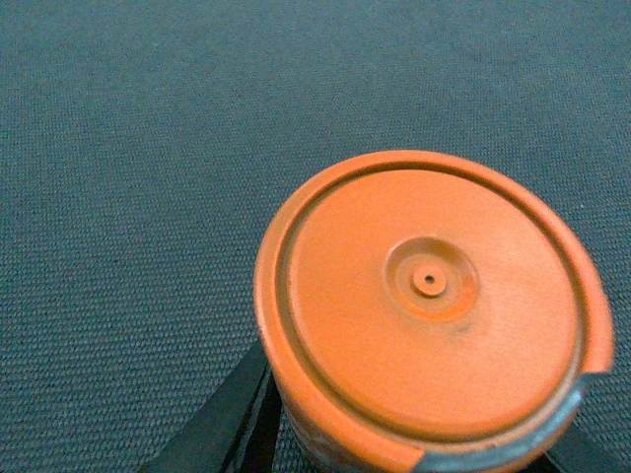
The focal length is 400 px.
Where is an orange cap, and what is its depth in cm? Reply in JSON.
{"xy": [432, 309], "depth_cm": 6.0}
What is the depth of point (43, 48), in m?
0.219
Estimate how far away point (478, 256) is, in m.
0.063
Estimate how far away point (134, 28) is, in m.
0.238
